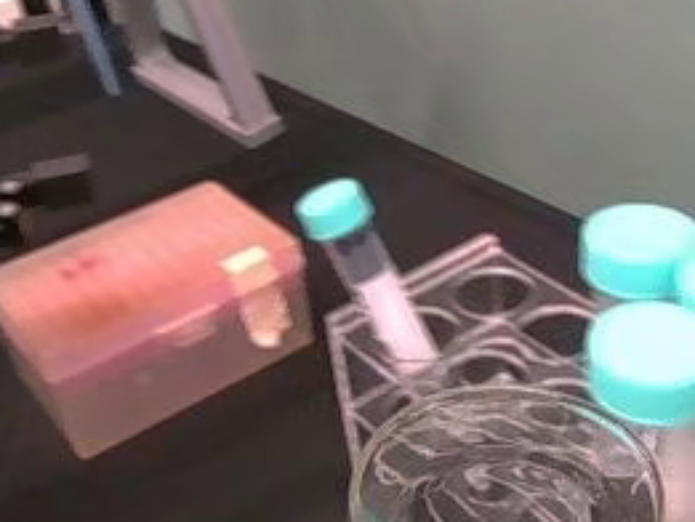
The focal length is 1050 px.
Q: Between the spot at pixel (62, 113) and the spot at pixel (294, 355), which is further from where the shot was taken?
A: spot at pixel (62, 113)
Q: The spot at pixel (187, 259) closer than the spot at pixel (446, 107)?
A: Yep
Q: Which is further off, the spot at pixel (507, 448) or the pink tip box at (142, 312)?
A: pink tip box at (142, 312)
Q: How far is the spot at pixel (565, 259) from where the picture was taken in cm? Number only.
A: 52.4
